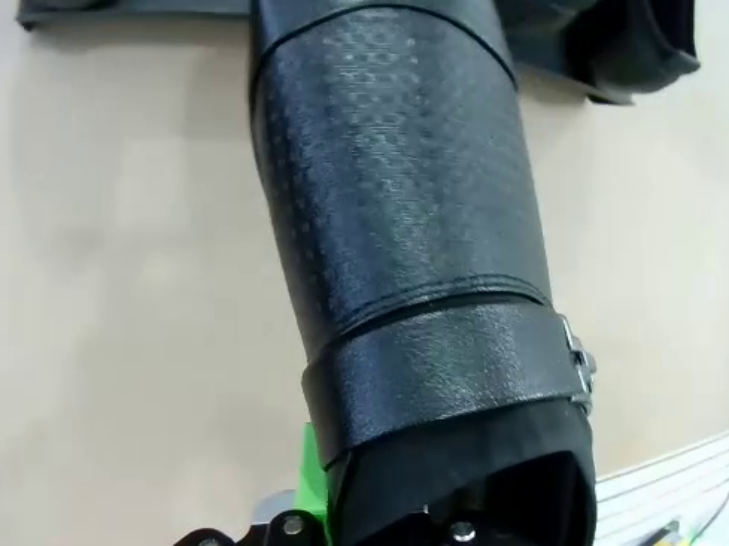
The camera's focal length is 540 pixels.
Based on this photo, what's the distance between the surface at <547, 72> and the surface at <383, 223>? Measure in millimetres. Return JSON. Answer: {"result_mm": 330}
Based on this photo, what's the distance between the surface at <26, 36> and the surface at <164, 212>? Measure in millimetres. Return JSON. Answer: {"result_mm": 168}
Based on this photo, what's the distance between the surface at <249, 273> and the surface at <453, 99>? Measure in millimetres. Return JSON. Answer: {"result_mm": 262}
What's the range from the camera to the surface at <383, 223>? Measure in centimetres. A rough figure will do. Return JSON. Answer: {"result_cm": 11}
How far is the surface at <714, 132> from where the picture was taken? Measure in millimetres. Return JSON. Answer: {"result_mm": 541}
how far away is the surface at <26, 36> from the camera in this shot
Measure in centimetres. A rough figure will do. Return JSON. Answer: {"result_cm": 30}
